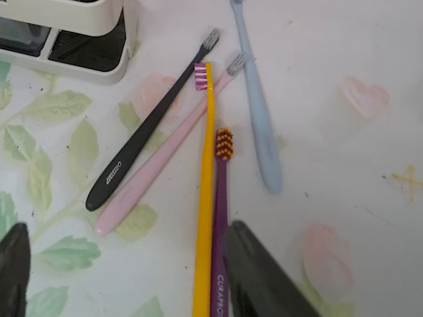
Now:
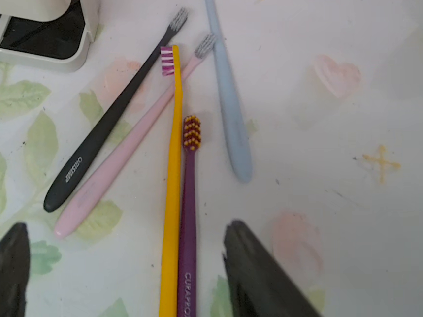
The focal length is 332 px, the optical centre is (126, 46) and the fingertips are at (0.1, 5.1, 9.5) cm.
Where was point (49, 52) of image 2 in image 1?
[92, 65]
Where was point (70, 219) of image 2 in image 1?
[109, 219]
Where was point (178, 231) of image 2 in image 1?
[211, 236]
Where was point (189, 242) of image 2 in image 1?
[221, 247]
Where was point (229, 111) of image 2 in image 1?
[259, 126]
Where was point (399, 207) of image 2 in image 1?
out of view
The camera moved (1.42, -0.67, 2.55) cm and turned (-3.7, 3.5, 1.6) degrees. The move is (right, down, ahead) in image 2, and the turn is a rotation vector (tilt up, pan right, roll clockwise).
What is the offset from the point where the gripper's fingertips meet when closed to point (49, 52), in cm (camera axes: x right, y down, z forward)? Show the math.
Same point in image 1: (92, 65)
Lens distortion: small
Corrected for the turn = (92, 65) rotated by (3.7, -3.5, -1.6) degrees = (72, 45)
Parallax in x = 72 - 49 = 23 px
Pixels from centre = 72 - 126 = -54 px
Depth = (focal length * move right - pixels from centre * move ahead) / parallax = (332 * 1.42 - (-54) * 2.55) / 23 = (471.44 - (-137.7)) / 23 = 609.14 / 23 = 26.5 cm
Right of the camera = (x - centre x) * depth / focal length = (49 - 126) * 26.5 / 332 = -6.1 cm
Down from the camera = (y - centre y) * depth / focal length = (52 - 46) * 26.5 / 332 = 0.5 cm
From the fingertips = (right, down, depth) - fingertips = (-6.1, 0.5, 26.5) - (0.1, 5.1, 9.5) = (-6.2, -4.6, 17.0) cm
Between the fingers? no
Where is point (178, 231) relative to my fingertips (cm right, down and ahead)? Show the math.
Same point in image 1: (211, 236)
Lens distortion: small
Corrected for the turn = (211, 236) rotated by (3.7, -3.5, -1.6) degrees = (192, 204)
Parallax in y = 204 - 231 = -27 px
Pixels from centre = 204 - 46 = 158 px
Depth = (focal length * move down - pixels from centre * move ahead) / parallax = (332 * (-0.67) - 158 * 2.55) / (-27) = (-222.44 - 402.9) / (-27) = -625.34 / (-27) = 23.2 cm
Right of the camera: about 3.6 cm
Down from the camera: about 12.1 cm
From the fingertips = (right, down, depth) - fingertips = (3.6, 12.1, 23.2) - (0.1, 5.1, 9.5) = (3.5, 7.0, 13.7) cm
Between the fingers? no
